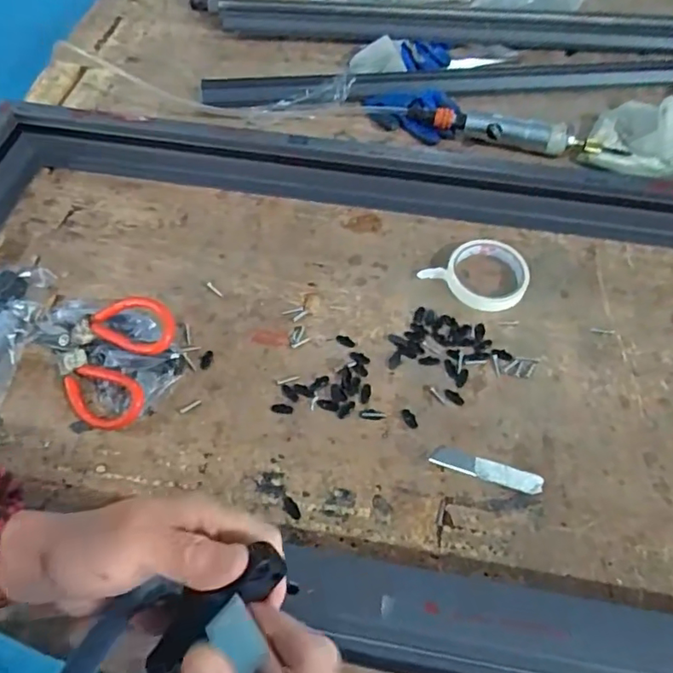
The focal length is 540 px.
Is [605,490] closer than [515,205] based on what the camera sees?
Yes

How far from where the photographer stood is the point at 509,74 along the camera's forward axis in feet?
2.75

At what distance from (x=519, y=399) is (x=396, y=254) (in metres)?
0.22

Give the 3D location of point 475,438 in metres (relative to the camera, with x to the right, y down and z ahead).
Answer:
(0.137, 0.100, 0.535)

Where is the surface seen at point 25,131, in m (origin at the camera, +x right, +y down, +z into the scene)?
(-0.405, -0.267, 0.709)

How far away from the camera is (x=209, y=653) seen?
9.05 inches

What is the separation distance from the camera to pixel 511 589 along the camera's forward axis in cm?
40.8

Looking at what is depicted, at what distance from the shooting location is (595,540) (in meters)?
0.49

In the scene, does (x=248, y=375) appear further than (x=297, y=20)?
No

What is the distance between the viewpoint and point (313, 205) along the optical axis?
2.287ft

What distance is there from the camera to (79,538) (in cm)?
27.3

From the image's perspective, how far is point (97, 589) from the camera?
0.883 feet

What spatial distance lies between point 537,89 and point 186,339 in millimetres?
651

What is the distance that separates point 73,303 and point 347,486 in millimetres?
360

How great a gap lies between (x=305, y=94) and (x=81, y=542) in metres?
0.69

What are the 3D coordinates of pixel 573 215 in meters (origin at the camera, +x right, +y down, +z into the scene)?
(0.301, -0.153, 0.690)

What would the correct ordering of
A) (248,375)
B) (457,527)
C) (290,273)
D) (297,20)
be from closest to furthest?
(457,527), (248,375), (290,273), (297,20)

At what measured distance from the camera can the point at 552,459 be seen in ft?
1.73

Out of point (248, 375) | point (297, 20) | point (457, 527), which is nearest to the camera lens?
point (457, 527)

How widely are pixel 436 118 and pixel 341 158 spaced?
16.6 cm

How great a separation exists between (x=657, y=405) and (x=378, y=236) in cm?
35.7

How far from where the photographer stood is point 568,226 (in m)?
0.70

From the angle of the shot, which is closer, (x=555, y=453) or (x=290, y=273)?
(x=555, y=453)
